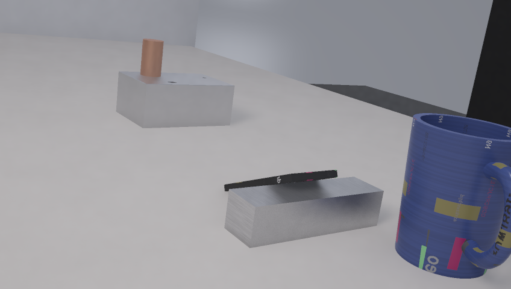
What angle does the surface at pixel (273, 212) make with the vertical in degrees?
0°

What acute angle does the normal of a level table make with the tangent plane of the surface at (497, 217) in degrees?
4°

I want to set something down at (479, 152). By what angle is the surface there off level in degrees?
87°

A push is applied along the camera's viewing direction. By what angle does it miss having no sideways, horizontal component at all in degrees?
75°

